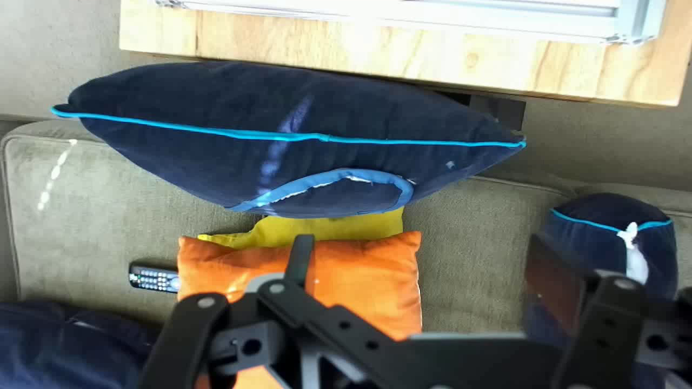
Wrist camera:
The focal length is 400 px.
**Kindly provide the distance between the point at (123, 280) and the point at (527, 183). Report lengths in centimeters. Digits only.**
81.0

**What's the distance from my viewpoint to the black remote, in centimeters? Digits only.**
78.0

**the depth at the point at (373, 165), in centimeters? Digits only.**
41.3

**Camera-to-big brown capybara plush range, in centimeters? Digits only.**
Not visible

